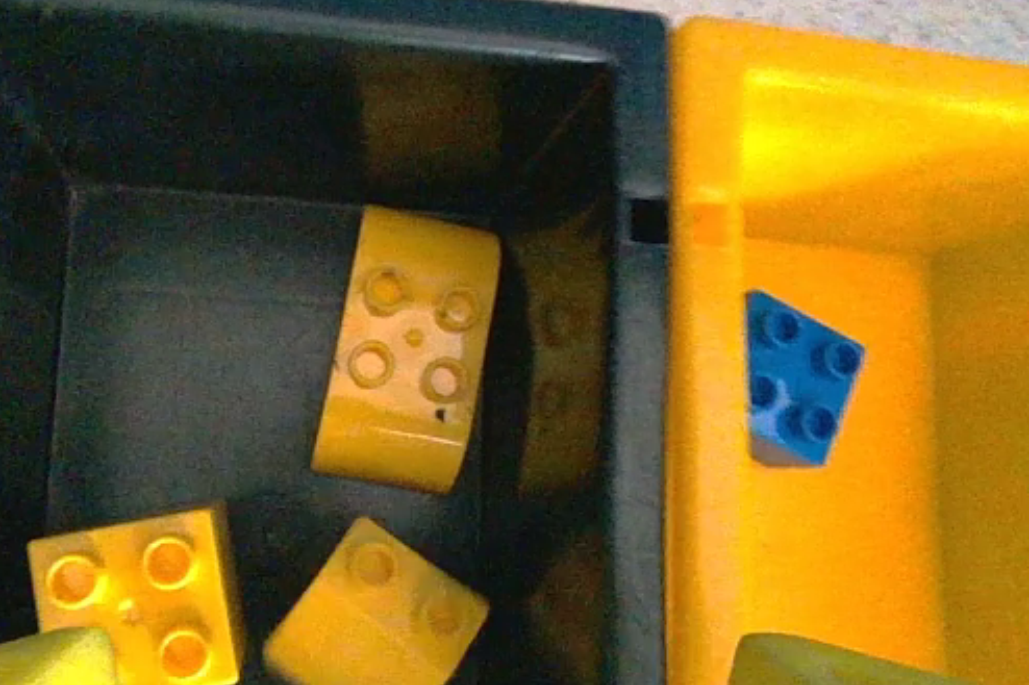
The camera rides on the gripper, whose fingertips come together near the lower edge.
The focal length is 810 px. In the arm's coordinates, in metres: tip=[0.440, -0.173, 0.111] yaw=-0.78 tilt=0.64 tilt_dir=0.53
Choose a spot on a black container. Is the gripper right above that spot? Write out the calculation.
Black container: at (244, 3)
Spot straight below the gripper: (360, 599)
Offset right in the image: about -0.024 m
Offset up in the image: about 0.092 m
Image right, in the arm's axes = (cos(yaw), sin(yaw)) = (cos(-0.78), sin(-0.78)) = (0.711, -0.703)
Image up, in the arm's axes = (-sin(yaw), cos(yaw)) = (0.703, 0.711)
Move = offset right * image right + offset up * image up = -0.024 * (0.711, -0.703) + 0.092 * (0.703, 0.711) = (0.048, 0.082) m
Target = tip + move = (0.440, -0.173) + (0.048, 0.082) = (0.488, -0.091) m
Distance to move = sqrt(0.048^2 + 0.082^2) = 0.095 m
Lined up (within 0.02 m)? 0.095 >= 0.02, so no
